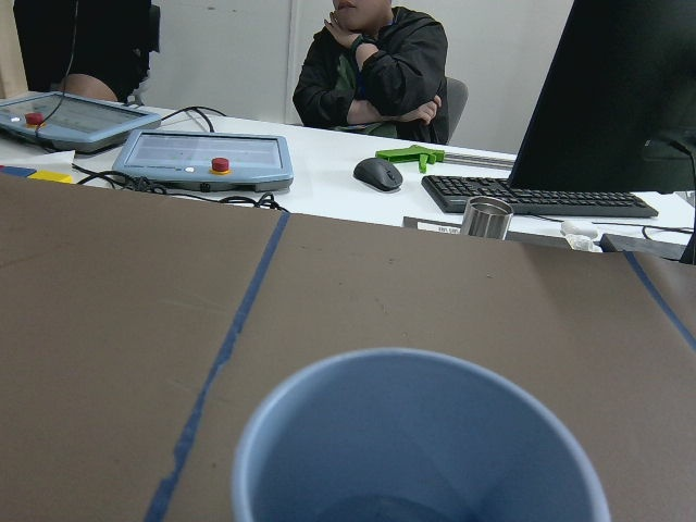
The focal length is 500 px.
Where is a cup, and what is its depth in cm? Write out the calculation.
Position in the image: (486, 214)
Edges: (463, 213), (509, 221)
Apparent size = √((509 − 463)² + (221 − 213)²) = 47 px
Actual size ≈ 5.6 cm
Depth = focal length × actual size / apparent size = 500 × 5.6 / 47 = 59.6 cm
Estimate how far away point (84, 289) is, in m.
0.416
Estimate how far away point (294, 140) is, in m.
1.117
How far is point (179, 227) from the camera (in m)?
0.525
